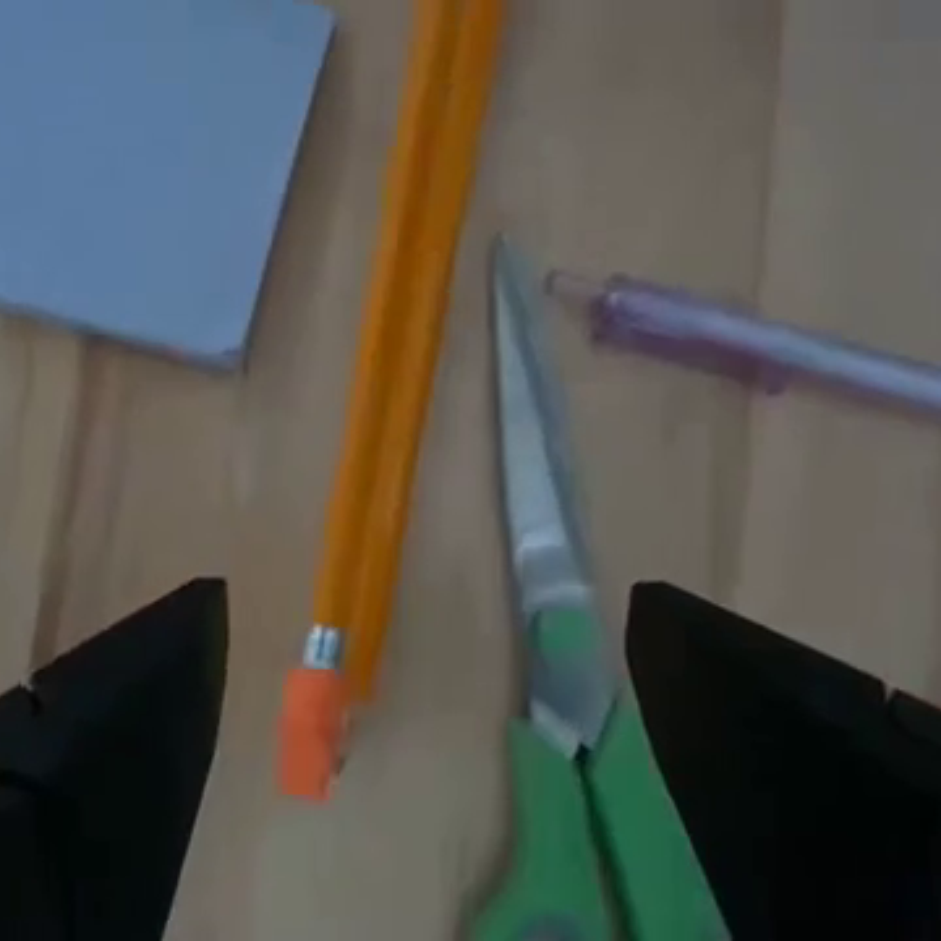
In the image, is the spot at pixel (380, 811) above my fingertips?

No.

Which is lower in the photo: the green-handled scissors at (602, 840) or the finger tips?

In the photo, the green-handled scissors at (602, 840) appears lower than the finger tips.

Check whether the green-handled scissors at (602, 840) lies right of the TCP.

Yes.

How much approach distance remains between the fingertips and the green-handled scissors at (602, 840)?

1.4 in or so.

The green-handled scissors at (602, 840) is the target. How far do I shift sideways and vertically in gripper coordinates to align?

You'd move 1.5 in to the right and 2.7 in down.

